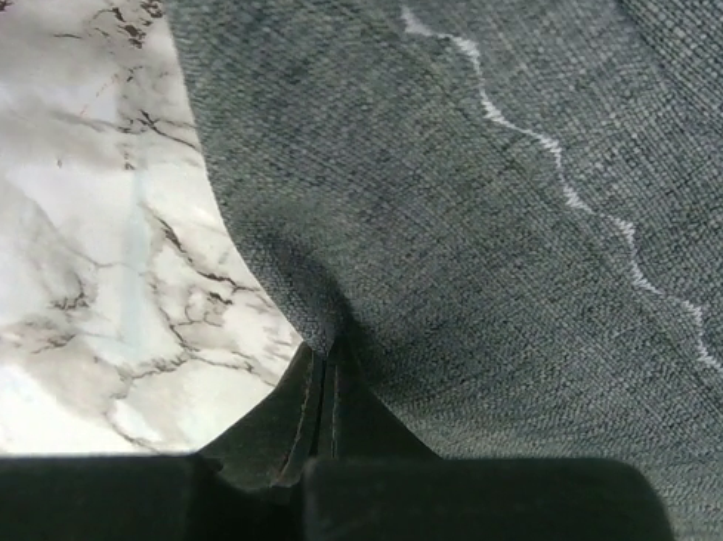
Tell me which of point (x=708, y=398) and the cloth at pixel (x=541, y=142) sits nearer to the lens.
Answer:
the cloth at pixel (x=541, y=142)
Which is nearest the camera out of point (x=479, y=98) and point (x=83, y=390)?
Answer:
point (x=479, y=98)
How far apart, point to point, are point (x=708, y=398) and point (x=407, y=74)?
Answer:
9.8 centimeters
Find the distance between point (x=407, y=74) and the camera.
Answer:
11.0 centimeters
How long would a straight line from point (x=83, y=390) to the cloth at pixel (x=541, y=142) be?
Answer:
17.2 centimeters
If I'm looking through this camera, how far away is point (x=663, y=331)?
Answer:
12.5 centimeters
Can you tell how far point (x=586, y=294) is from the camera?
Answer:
12.5 centimeters
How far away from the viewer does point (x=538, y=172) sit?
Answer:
11.3 centimeters
